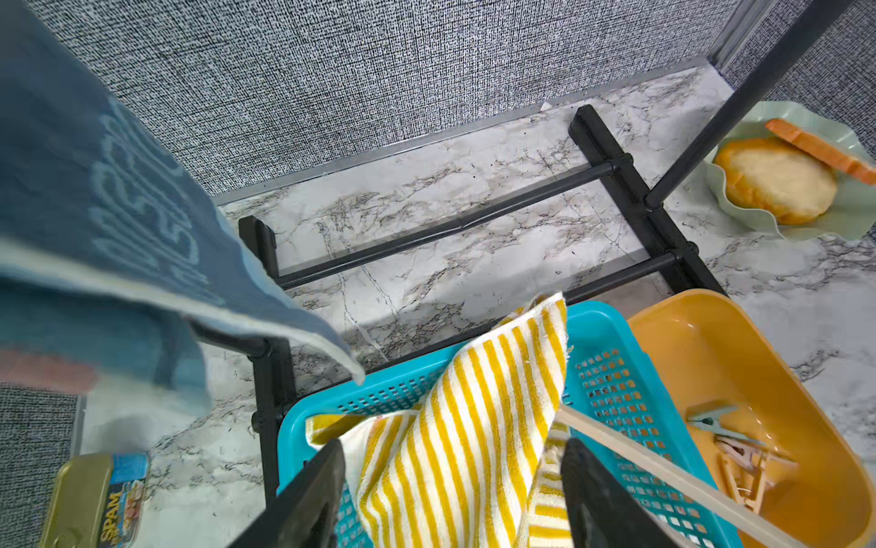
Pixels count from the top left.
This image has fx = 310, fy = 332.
[request] Suppose a camera move to centre the orange tray at pixel [719, 364] is too large. Which side of centre will the orange tray at pixel [719, 364] end up on, right or left?
[reply] Left.
[request] Would tapping the orange tray at pixel [719, 364] from the left move it closer to the middle of the image?
[reply] No.
